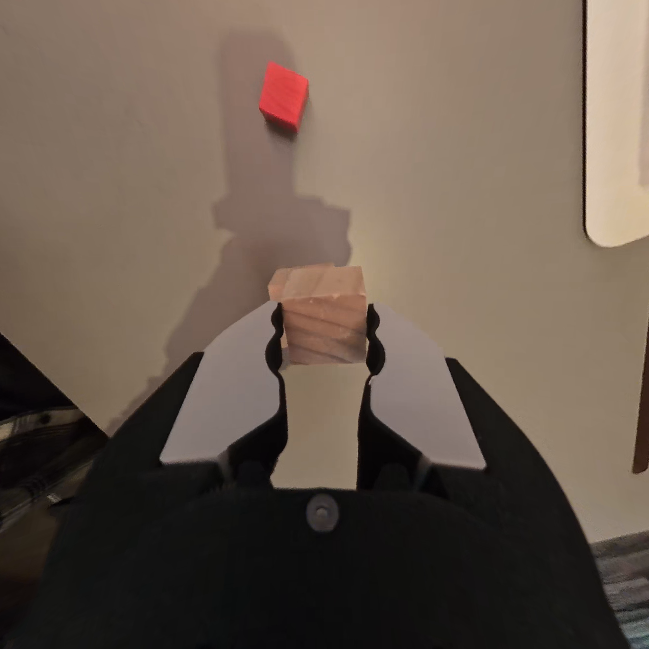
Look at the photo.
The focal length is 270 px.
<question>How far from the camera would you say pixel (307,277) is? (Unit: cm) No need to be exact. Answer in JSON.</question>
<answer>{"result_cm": 14}</answer>
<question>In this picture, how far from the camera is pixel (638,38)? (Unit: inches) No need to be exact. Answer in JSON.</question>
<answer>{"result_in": 7}</answer>
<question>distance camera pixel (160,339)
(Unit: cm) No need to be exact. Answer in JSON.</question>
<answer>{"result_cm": 26}</answer>
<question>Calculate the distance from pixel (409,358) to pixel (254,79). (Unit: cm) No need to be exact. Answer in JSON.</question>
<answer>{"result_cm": 21}</answer>
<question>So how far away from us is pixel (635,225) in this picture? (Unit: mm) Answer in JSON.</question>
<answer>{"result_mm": 227}</answer>
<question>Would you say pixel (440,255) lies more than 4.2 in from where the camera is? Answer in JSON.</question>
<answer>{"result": true}</answer>
